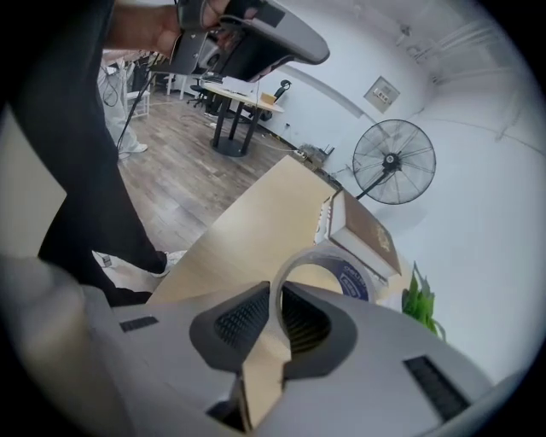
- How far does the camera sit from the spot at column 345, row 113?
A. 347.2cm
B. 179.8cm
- B. 179.8cm
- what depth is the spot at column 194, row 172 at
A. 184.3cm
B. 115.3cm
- B. 115.3cm
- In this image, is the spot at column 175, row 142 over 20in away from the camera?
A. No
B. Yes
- B. Yes
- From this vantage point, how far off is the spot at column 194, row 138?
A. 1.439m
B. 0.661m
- A. 1.439m
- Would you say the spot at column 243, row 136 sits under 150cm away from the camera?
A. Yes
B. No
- B. No
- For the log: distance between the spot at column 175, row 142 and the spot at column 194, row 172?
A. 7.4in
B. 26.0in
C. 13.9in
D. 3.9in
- B. 26.0in
